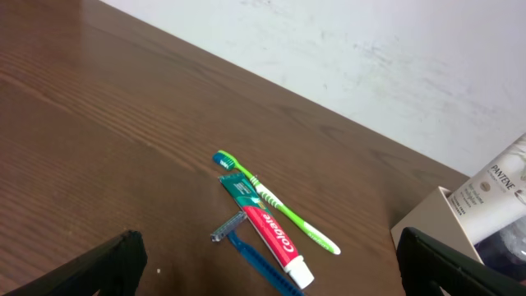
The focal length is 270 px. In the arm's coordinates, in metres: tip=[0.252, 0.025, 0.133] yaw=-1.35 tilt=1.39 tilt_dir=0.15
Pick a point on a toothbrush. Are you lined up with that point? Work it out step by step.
Toothbrush: pixel (223, 159)
Going straight down, the gripper lands: below the image
Offset right in the image ≈ 0.000 m
Offset up in the image ≈ 0.202 m
Image right, in the arm's axes = (cos(yaw), sin(yaw)) = (cos(-1.35), sin(-1.35)) = (0.219, -0.976)
Image up, in the arm's axes = (-sin(yaw), cos(yaw)) = (0.976, 0.219)
Move = offset right × image right + offset up × image up = 0.000 × (0.219, -0.976) + 0.202 × (0.976, 0.219) = (0.197, 0.044) m
Goal = tip + move = (0.252, 0.025) + (0.197, 0.044) = (0.449, 0.069) m
Distance to move = √(0.197² + 0.044²) = 0.202 m
Lined up (within 0.02 m)? 0.202 ≥ 0.02, so no
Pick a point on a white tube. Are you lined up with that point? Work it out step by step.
White tube: pixel (488, 200)
Going straight down, the gripper lands: below the image
Offset right in the image ≈ 0.242 m
Offset up in the image ≈ 0.119 m
Image right, in the arm's axes = (cos(yaw), sin(yaw)) = (cos(-1.35), sin(-1.35)) = (0.219, -0.976)
Image up, in the arm's axes = (-sin(yaw), cos(yaw)) = (0.976, 0.219)
Move = offset right × image right + offset up × image up = 0.242 × (0.219, -0.976) + 0.119 × (0.976, 0.219) = (0.169, -0.210) m
Goal = tip + move = (0.252, 0.025) + (0.169, -0.210) = (0.421, -0.185) m
Distance to move = √(0.169² + (-0.210)²) = 0.270 m
Lined up (within 0.02 m)? 0.270 ≥ 0.02, so no
